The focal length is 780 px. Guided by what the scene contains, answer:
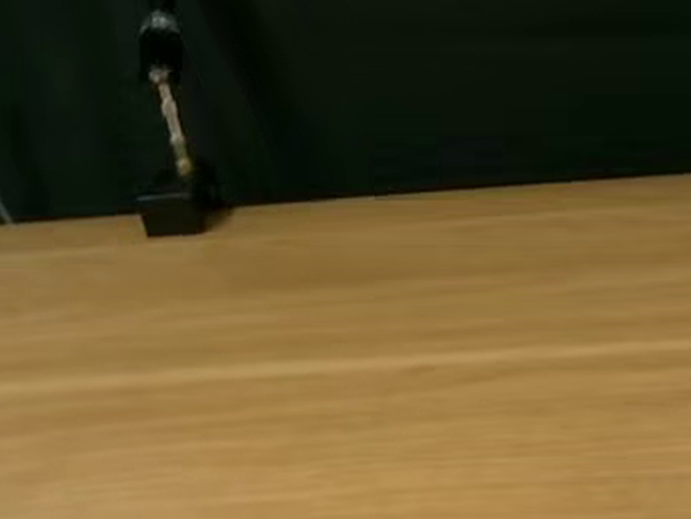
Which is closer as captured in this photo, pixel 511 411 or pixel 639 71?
pixel 511 411

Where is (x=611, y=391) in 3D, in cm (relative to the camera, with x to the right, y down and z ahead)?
(13.2, 6.5, 37.2)

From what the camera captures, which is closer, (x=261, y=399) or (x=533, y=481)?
(x=533, y=481)

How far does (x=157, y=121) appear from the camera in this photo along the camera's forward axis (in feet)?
2.464

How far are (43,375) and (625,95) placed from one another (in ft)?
1.677

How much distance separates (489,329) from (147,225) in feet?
1.001

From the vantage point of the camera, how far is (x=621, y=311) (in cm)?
43.4

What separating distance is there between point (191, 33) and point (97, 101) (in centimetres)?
11.3

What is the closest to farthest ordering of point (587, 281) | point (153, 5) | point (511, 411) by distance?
point (511, 411) < point (587, 281) < point (153, 5)

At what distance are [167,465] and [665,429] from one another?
23.5cm

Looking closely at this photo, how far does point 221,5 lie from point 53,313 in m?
0.322

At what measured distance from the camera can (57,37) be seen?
73.4cm

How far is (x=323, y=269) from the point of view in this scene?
1.757ft

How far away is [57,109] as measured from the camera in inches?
30.13

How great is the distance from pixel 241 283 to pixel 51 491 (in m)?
0.198

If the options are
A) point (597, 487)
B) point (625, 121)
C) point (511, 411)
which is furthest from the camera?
point (625, 121)

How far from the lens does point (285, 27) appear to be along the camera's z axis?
703mm

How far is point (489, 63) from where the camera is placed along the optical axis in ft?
2.235

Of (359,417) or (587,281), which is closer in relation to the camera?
(359,417)

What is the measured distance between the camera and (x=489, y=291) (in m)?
0.475

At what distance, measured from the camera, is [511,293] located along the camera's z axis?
1.537 feet

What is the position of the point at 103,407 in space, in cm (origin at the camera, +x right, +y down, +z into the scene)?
(-12.9, 8.0, 42.7)

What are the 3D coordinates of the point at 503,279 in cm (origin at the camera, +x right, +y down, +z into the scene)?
(10.0, 1.3, 48.5)
